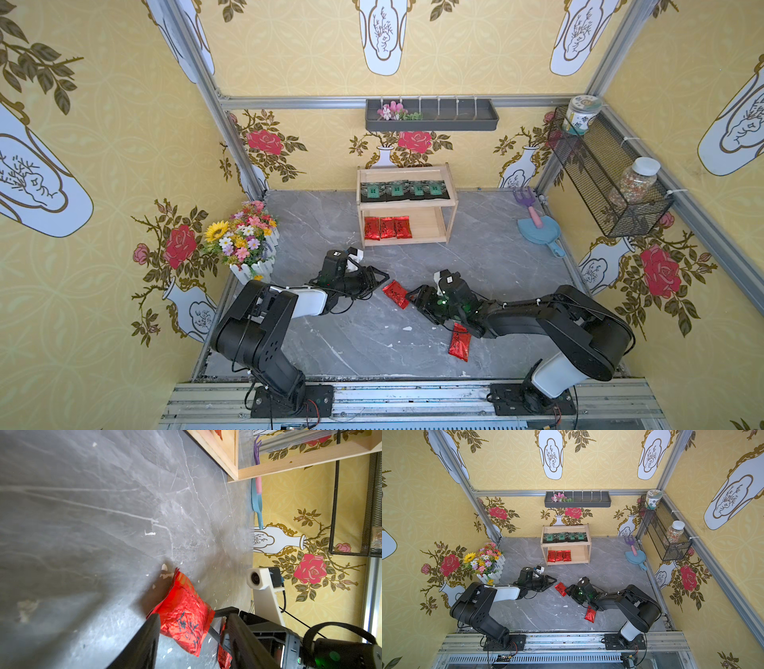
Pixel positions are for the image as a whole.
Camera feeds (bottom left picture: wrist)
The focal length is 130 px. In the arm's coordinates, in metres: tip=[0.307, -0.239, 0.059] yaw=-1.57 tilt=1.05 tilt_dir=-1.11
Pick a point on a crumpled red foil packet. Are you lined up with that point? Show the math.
Crumpled red foil packet: pixel (184, 616)
Where the gripper would land if it went straight down: (142, 601)
Gap right in the image ≈ 0.031 m
Gap up in the image ≈ -0.021 m
Image right, in the arm's axes = (cos(yaw), sin(yaw)) = (cos(-1.57), sin(-1.57)) = (0.001, -1.000)
Image up, in the arm's axes = (-sin(yaw), cos(yaw)) = (1.000, 0.001)
Move = gap right × image right + gap up × image up = 0.031 × (0.001, -1.000) + (-0.021) × (1.000, 0.001) = (-0.021, -0.031) m
Goal = tip + move = (0.307, -0.239) + (-0.021, -0.031) = (0.286, -0.270) m
Length of the move = √((-0.021)² + (-0.031)²) = 0.037 m
Lined up (within 0.02 m)? 0.037 ≥ 0.02, so no
